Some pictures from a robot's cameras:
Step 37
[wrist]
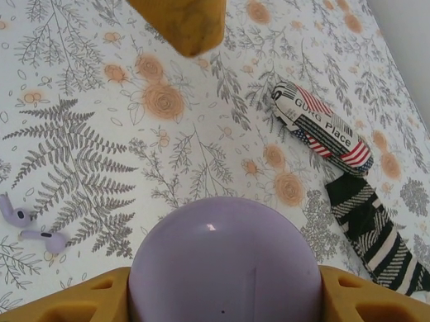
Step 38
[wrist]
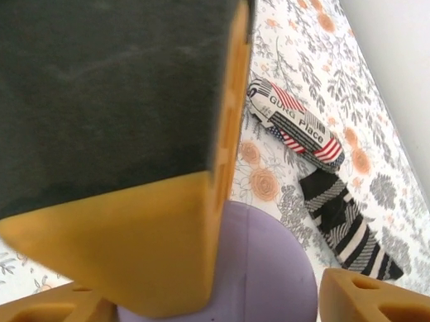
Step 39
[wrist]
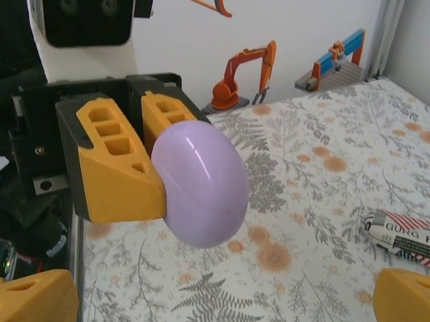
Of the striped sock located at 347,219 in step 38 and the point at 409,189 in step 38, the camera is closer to the striped sock located at 347,219 in step 38.
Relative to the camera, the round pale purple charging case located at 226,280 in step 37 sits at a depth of 75 mm.
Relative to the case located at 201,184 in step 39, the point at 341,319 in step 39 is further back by 260 mm.
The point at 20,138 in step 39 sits 168 mm from the camera.
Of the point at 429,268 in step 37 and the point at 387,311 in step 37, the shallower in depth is the point at 387,311 in step 37.
